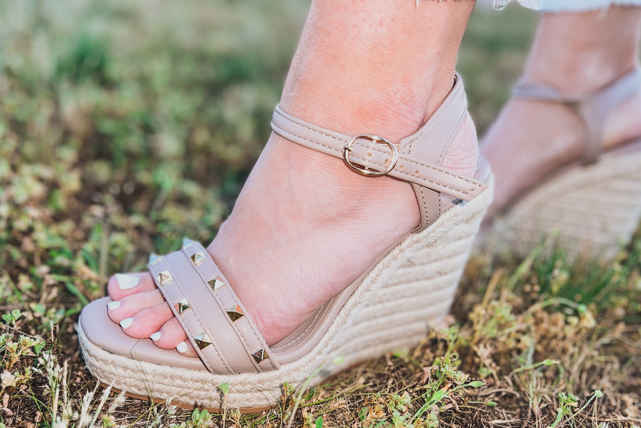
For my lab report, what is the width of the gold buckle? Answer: Around 2.1 cm.
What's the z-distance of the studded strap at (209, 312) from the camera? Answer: Around 37.9 cm.
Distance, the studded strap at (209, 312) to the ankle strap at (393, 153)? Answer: Around 12.4 cm.
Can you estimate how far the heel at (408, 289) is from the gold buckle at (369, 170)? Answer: Around 9.1 cm.
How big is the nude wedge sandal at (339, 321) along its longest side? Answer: Around 22.6 cm.
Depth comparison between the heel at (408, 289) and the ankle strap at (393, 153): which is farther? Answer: The heel.
